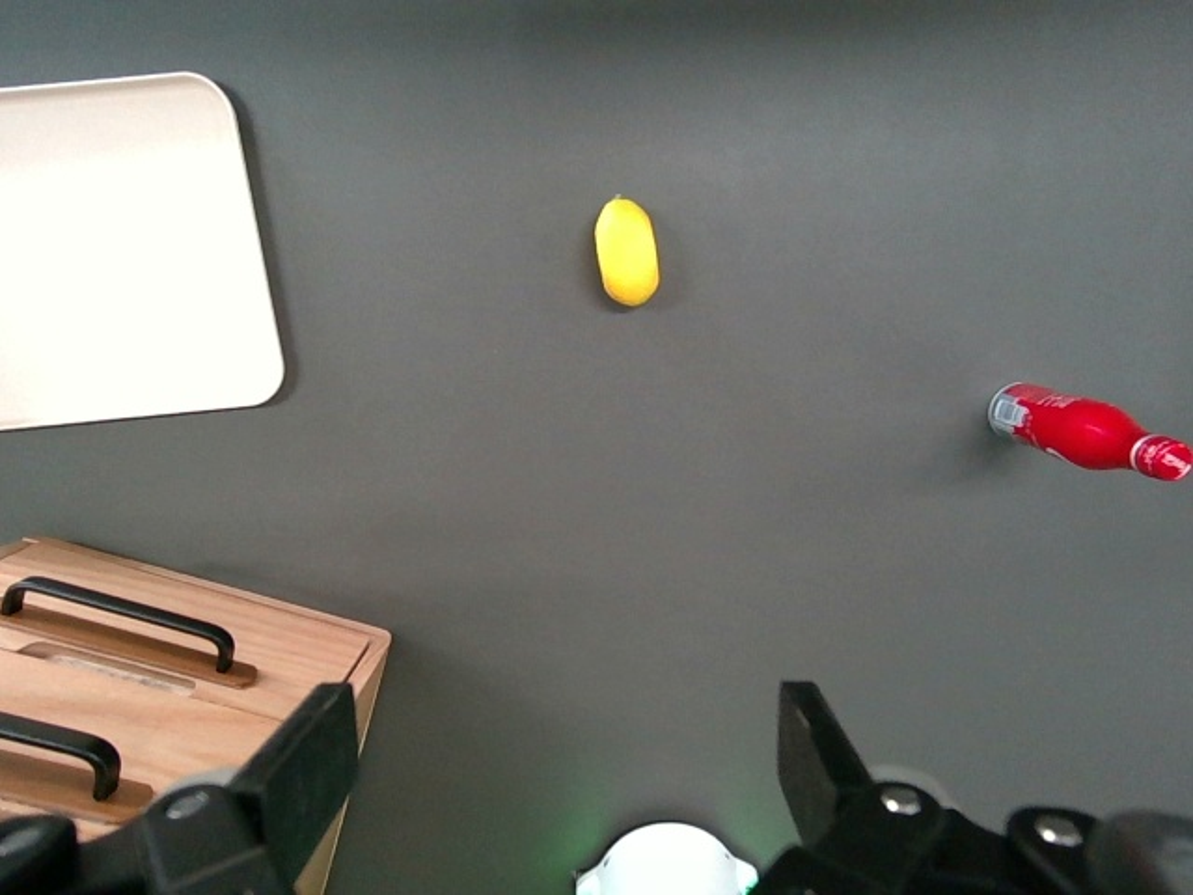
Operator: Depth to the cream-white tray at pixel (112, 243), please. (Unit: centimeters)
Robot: 57.8 cm
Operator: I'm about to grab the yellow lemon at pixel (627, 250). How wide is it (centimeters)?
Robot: 5.1 cm
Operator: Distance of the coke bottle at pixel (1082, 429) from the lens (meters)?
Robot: 0.520 m
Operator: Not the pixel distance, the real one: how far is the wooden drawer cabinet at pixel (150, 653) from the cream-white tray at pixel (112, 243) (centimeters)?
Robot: 32.9 cm
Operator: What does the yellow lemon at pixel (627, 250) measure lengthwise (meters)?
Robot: 0.086 m
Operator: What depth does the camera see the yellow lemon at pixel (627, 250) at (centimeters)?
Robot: 55.2 cm
